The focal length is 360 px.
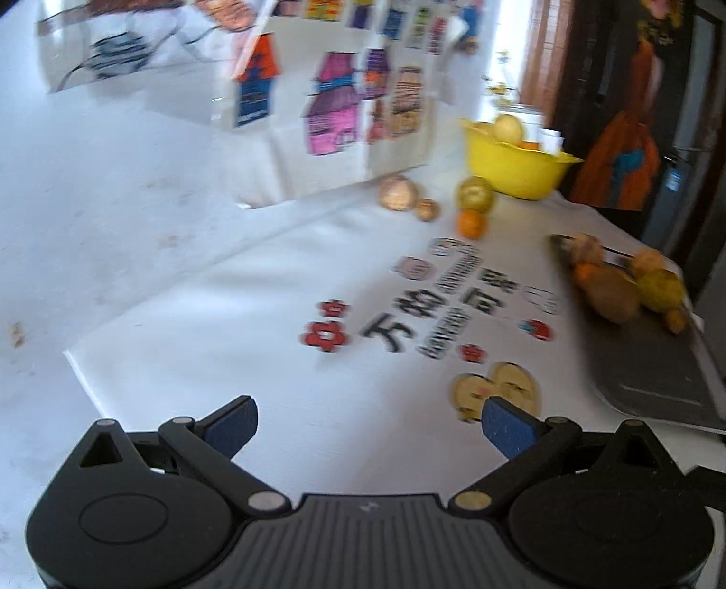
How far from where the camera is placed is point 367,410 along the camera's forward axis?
0.197m

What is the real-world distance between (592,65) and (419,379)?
0.919 meters

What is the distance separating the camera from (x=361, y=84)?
0.327m

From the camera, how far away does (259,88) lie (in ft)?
0.803

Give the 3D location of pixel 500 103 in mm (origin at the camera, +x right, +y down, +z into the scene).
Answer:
(222, -316, 483)

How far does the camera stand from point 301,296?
27.1cm

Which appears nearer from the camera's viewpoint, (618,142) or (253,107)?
(253,107)

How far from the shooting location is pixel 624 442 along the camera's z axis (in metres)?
0.068

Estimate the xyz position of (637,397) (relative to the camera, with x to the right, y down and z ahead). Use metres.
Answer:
(0.225, 0.080, 0.214)

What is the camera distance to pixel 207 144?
239mm

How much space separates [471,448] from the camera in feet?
0.594

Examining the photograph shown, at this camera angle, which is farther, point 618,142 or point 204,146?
point 618,142

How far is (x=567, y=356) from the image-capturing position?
0.251 m

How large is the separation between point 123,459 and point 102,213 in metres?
0.204

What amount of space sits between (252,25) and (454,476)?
33.7 centimetres

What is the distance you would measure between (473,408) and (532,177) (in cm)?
43.0

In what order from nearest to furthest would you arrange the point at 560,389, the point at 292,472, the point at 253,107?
the point at 292,472
the point at 560,389
the point at 253,107

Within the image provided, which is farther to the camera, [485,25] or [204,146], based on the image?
[485,25]

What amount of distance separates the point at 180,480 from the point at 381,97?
41.1 cm

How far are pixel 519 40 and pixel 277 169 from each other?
580 millimetres

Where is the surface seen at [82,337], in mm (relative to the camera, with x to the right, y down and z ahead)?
(-211, 29, 201)

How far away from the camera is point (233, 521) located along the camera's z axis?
51 mm

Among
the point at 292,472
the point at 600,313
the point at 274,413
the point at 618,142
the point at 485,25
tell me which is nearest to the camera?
the point at 292,472
